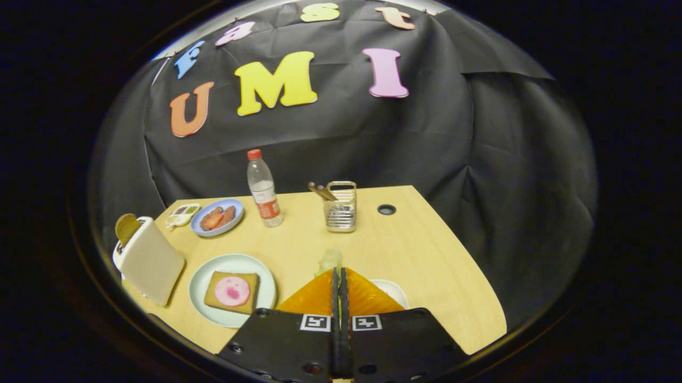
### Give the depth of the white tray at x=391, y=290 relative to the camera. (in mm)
239 millimeters.

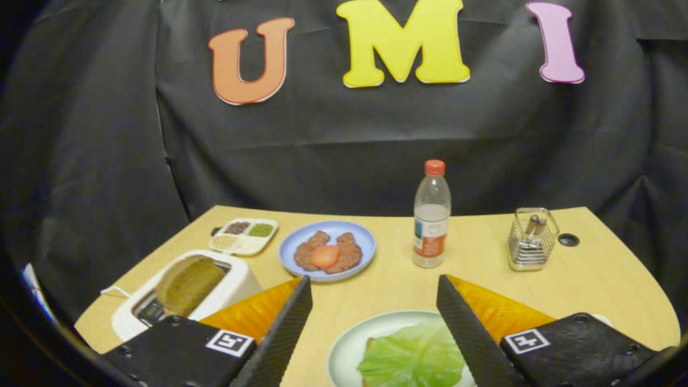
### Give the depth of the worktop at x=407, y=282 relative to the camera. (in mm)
443 millimeters.

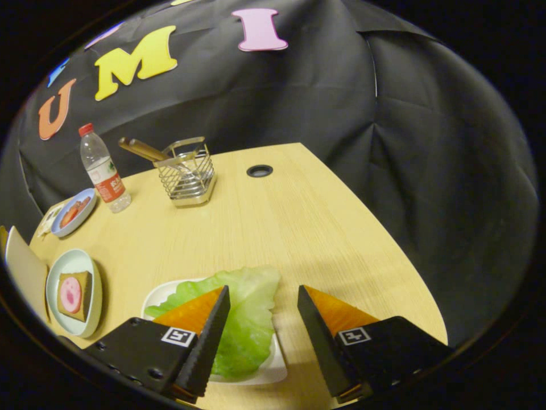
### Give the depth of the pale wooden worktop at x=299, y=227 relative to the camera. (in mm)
249 millimeters.

